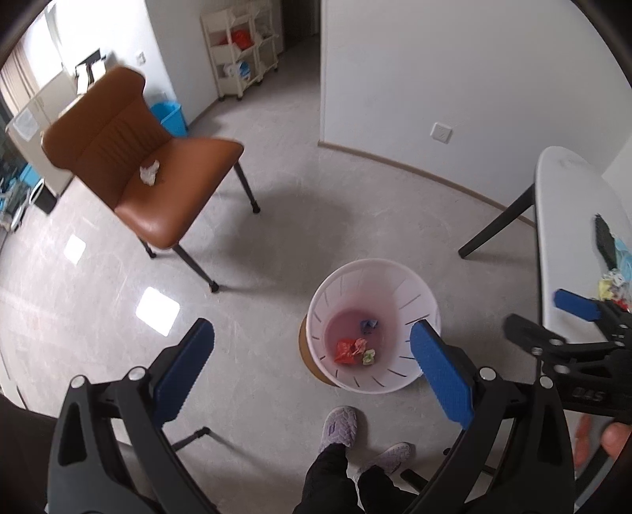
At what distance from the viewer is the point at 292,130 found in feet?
4.750

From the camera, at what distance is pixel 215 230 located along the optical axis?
1140 mm

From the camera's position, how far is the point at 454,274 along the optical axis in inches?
40.19

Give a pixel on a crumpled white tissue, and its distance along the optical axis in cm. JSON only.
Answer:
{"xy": [149, 173], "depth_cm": 67.1}

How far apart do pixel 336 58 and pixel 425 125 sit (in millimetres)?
539

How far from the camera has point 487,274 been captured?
1015 mm

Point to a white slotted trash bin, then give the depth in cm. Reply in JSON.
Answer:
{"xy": [419, 293], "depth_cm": 46.3}

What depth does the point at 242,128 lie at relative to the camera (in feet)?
4.877

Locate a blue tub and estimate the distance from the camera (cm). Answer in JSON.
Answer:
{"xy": [172, 119], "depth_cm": 120.3}

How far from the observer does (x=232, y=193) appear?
1232 mm

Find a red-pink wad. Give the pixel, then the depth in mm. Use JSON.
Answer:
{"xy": [348, 350], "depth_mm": 613}

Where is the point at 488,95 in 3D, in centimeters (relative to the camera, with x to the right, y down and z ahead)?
(77.8, -71.5, 67.0)

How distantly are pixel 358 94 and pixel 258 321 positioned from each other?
1.146 metres

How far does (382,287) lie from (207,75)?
2.004 meters

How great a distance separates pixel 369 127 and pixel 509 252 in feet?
3.508

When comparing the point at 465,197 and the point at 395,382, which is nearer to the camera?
the point at 395,382

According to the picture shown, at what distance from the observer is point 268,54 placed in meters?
1.702

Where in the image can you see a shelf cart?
(241,48)

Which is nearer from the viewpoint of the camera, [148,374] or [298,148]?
[148,374]

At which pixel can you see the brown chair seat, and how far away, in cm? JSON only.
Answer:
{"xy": [170, 198], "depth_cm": 64.9}

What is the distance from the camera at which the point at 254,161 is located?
4.363ft

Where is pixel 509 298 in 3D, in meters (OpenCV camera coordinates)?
(1.040, 0.215, 0.951)

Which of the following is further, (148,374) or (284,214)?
(284,214)
